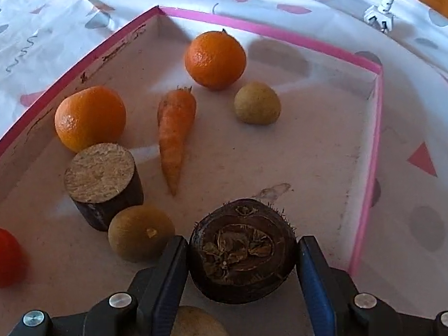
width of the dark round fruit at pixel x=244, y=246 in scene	4 cm
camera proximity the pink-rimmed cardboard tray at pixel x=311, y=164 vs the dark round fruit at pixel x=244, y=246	the dark round fruit
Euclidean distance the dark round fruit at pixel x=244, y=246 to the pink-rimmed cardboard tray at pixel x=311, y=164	8 cm
